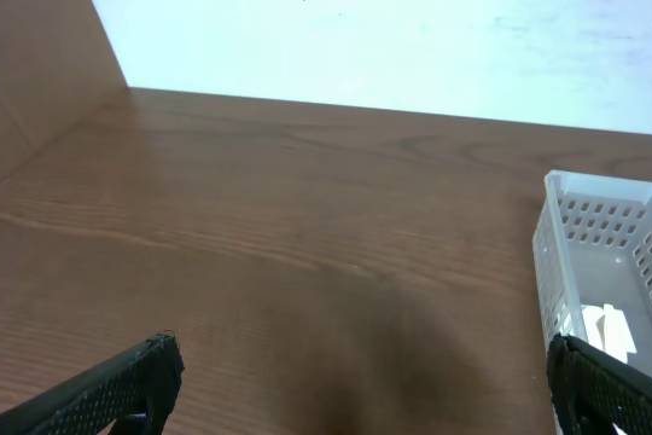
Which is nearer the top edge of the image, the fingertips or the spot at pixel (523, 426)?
The fingertips are closer to the top edge than the spot at pixel (523, 426).

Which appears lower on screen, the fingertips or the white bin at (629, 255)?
The fingertips are lower in the image.

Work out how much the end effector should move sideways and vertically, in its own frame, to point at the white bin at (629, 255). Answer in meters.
It's 0.29 meters to the right and 0.15 meters down.

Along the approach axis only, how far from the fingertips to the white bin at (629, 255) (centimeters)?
Roughly 28 centimeters.

